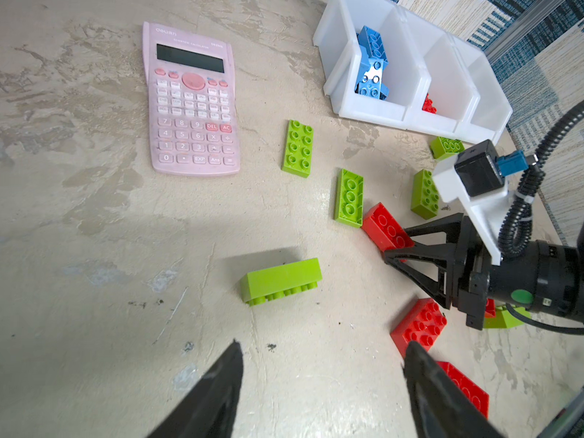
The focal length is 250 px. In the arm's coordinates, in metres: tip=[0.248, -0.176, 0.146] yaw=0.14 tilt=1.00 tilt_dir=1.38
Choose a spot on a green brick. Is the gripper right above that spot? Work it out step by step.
Green brick: pixel (272, 283)
Going straight down, the gripper lands at: (247, 347)
Error right in the picture ≈ 0.008 m
Error up in the picture ≈ 0.043 m
Picture right, in the arm's axes = (cos(yaw), sin(yaw)) = (cos(0.14), sin(0.14)) = (0.990, 0.140)
Picture up, in the arm's axes = (-sin(yaw), cos(yaw)) = (-0.140, 0.990)
Move = error right · picture right + error up · picture up = 0.008 · (0.990, 0.140) + 0.043 · (-0.140, 0.990) = (0.002, 0.044) m
Goal = tip + move = (0.248, -0.176) + (0.002, 0.044) = (0.250, -0.132) m
Distance to move = √(0.002² + 0.044²) = 0.044 m
Lined up (within 0.02 m)? 0.044 ≥ 0.02, so no
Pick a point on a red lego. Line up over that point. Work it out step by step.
Red lego: pixel (423, 323)
Going straight down, the gripper lands at: (247, 347)
Error right in the picture ≈ 0.182 m
Error up in the picture ≈ 0.019 m
Picture right, in the arm's axes = (cos(yaw), sin(yaw)) = (cos(0.14), sin(0.14)) = (0.990, 0.140)
Picture up, in the arm's axes = (-sin(yaw), cos(yaw)) = (-0.140, 0.990)
Move = error right · picture right + error up · picture up = 0.182 · (0.990, 0.140) + 0.019 · (-0.140, 0.990) = (0.178, 0.044) m
Goal = tip + move = (0.248, -0.176) + (0.178, 0.044) = (0.426, -0.132) m
Distance to move = √(0.178² + 0.044²) = 0.183 m
Lined up before the move (within 0.02 m)? 0.183 ≥ 0.02, so no
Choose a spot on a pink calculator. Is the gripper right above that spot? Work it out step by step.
Pink calculator: pixel (189, 64)
Going straight down, the gripper lands at: (247, 347)
Error right in the picture ≈ -0.091 m
Error up in the picture ≈ 0.242 m
Picture right, in the arm's axes = (cos(yaw), sin(yaw)) = (cos(0.14), sin(0.14)) = (0.990, 0.140)
Picture up, in the arm's axes = (-sin(yaw), cos(yaw)) = (-0.140, 0.990)
Move = error right · picture right + error up · picture up = -0.091 · (0.990, 0.140) + 0.242 · (-0.140, 0.990) = (-0.124, 0.227) m
Goal = tip + move = (0.248, -0.176) + (-0.124, 0.227) = (0.124, 0.051) m
Distance to move = √((-0.124)² + 0.227²) = 0.259 m
Lined up (within 0.02 m)? 0.259 ≥ 0.02, so no
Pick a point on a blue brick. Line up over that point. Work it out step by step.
Blue brick: pixel (370, 37)
Going straight down, the gripper lands at: (247, 347)
Error right in the picture ≈ 0.124 m
Error up in the picture ≈ 0.390 m
Picture right, in the arm's axes = (cos(yaw), sin(yaw)) = (cos(0.14), sin(0.14)) = (0.990, 0.140)
Picture up, in the arm's axes = (-sin(yaw), cos(yaw)) = (-0.140, 0.990)
Move = error right · picture right + error up · picture up = 0.124 · (0.990, 0.140) + 0.390 · (-0.140, 0.990) = (0.068, 0.403) m
Goal = tip + move = (0.248, -0.176) + (0.068, 0.403) = (0.316, 0.227) m
Distance to move = √(0.068² + 0.403²) = 0.409 m
Lined up before the move (within 0.02 m)? 0.409 ≥ 0.02, so no
